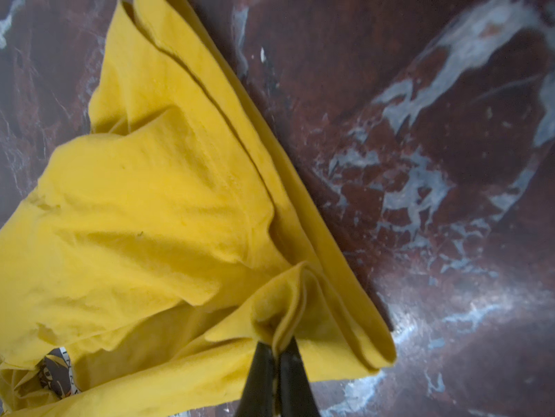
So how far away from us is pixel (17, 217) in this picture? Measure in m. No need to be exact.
Around 0.22 metres.
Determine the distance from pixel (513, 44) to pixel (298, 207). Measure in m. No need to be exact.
Around 0.10 metres.
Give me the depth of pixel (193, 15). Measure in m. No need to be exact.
Around 0.12 metres.
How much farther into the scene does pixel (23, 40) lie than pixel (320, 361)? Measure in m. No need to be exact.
Around 0.07 metres.
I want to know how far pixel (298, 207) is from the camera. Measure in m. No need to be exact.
Around 0.12 metres.
